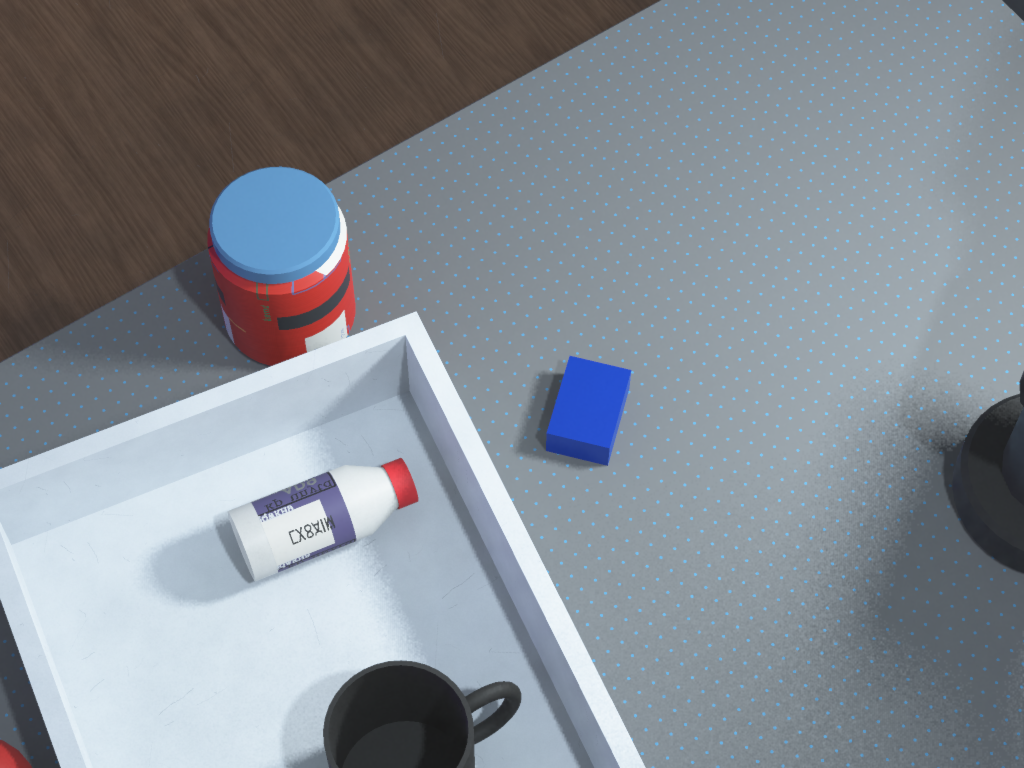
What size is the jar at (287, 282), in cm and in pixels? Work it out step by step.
True size ≈ 12.5 cm
Opposite edges: (261, 168), (303, 353)
Size in the image = √((303 − 261)² + (353 − 168)²) = 190 px
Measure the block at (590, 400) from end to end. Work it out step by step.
True size ≈ 6.5 cm
Opposite edges: (575, 457), (601, 363)
Size in the image = √((601 − 575)² + (457 − 363)²) = 98 px
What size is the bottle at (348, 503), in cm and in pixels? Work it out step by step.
True size ≈ 11.6 cm
Opposite edges: (239, 547), (412, 478)
Size in the image = √((412 − 239)² + (547 − 478)²) = 186 px
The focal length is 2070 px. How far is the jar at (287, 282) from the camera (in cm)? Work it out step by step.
Distance from the camera = focal length × true size ÷ size in the image = 2070 × 12.5 ÷ 190 = 136.2 cm
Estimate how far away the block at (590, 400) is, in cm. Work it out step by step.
Distance from the camera = focal length × true size ÷ size in the image = 2070 × 6.5 ÷ 98 = 137.3 cm
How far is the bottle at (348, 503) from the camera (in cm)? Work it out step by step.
Distance from the camera = focal length × true size ÷ size in the image = 2070 × 11.6 ÷ 186 = 129.1 cm
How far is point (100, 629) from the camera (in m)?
1.283
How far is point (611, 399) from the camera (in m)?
1.340
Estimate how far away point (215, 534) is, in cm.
131.5
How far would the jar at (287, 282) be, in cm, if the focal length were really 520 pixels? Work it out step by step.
Distance from the camera = focal length × true size ÷ size in the image = 520 × 12.5 ÷ 190 = 34.2 cm
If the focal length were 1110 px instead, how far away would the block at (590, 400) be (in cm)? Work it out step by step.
Distance from the camera = focal length × true size ÷ size in the image = 1110 × 6.5 ÷ 98 = 73.6 cm
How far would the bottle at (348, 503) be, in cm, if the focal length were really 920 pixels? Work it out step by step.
Distance from the camera = focal length × true size ÷ size in the image = 920 × 11.6 ÷ 186 = 57.4 cm
